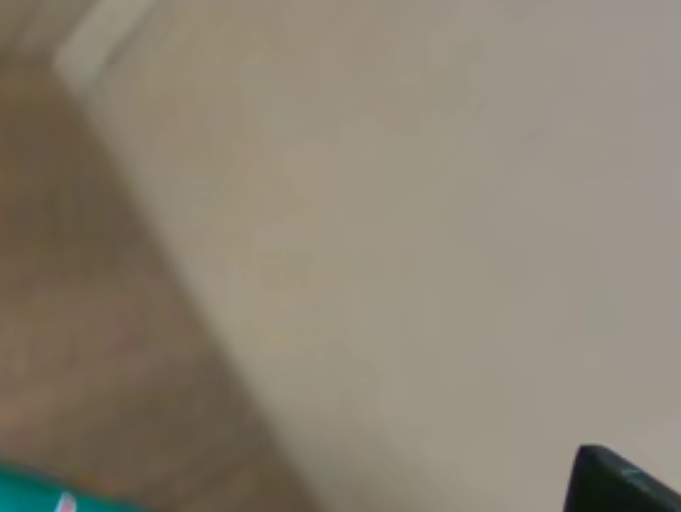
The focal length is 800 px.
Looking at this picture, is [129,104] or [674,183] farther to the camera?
[129,104]

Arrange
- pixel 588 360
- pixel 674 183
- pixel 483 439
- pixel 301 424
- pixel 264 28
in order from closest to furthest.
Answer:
pixel 674 183 → pixel 588 360 → pixel 483 439 → pixel 264 28 → pixel 301 424

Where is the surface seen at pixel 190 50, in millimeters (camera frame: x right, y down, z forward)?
(-79, -108, 407)

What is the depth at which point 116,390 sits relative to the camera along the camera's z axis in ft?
1.224

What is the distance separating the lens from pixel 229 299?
0.425m

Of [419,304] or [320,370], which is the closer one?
[419,304]

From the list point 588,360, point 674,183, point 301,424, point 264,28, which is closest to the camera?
point 674,183

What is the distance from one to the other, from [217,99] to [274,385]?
0.151 metres

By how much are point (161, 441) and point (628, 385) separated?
0.205 meters

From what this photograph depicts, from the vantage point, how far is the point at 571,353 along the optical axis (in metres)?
0.326

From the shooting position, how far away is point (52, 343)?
1.188 ft

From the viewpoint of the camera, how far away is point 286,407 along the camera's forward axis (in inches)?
16.47

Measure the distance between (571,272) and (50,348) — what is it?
22.9 cm

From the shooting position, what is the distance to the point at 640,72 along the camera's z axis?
11.78 inches

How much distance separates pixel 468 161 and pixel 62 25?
249 mm

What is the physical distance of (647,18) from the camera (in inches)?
11.59

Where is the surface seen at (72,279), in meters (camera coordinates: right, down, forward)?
(-0.134, 0.012, 0.389)

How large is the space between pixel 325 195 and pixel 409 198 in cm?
4.4

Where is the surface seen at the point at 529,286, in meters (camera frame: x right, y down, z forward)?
(0.075, 0.012, 0.333)

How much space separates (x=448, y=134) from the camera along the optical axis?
13.46 inches

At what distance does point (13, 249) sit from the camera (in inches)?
14.63

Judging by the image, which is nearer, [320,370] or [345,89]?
[345,89]

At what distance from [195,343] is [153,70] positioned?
0.150 metres
